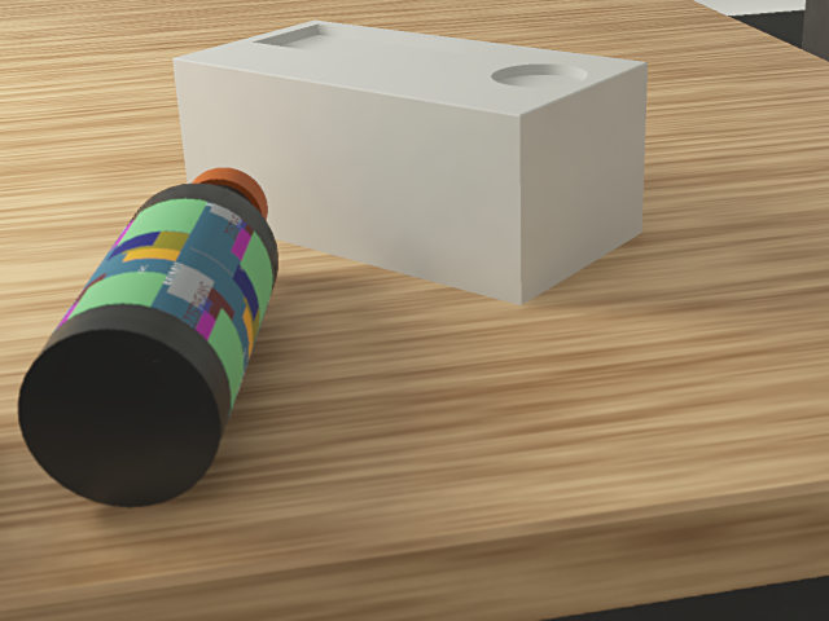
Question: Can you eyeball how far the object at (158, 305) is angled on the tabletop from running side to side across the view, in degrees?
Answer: about 88 deg

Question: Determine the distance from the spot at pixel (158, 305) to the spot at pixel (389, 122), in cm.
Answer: about 14.6 cm

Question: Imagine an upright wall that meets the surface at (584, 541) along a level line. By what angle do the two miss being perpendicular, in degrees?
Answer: about 90 deg

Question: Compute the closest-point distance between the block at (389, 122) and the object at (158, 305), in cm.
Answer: about 2.4 cm

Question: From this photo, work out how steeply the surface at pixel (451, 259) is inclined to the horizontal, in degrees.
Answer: about 90 deg

